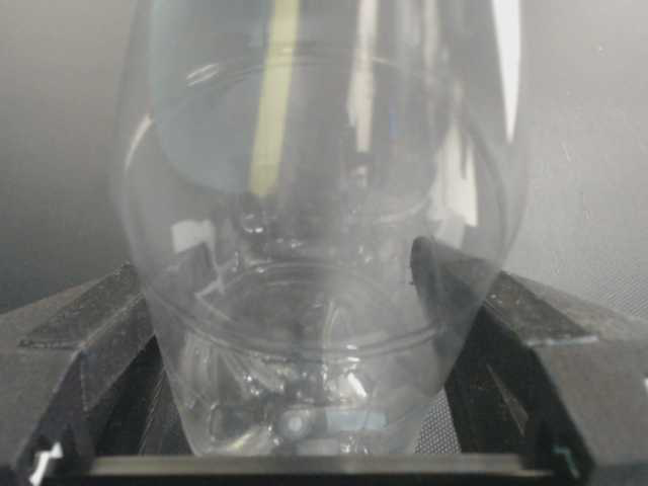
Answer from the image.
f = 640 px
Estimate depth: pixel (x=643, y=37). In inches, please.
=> Looks like 12.0 inches.
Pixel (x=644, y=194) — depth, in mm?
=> About 259 millimeters from the camera.
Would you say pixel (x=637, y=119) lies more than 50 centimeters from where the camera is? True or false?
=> false
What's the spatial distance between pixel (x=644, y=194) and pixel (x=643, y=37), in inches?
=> Straight line: 3.7 inches.
